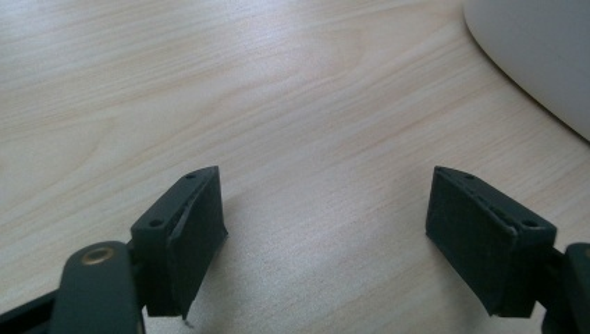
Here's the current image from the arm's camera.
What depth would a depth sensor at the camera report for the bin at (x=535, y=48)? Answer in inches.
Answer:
5.7
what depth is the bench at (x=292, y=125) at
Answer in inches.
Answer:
5.9
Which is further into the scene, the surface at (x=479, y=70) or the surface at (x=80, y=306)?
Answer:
surface at (x=479, y=70)
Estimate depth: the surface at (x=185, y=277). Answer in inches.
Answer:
2.8
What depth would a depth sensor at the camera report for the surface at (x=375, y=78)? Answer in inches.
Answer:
6.5
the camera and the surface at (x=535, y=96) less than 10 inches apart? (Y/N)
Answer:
Y
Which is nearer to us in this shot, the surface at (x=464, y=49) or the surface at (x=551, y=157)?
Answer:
surface at (x=551, y=157)
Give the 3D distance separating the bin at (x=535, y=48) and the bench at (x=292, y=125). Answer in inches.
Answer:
4.9
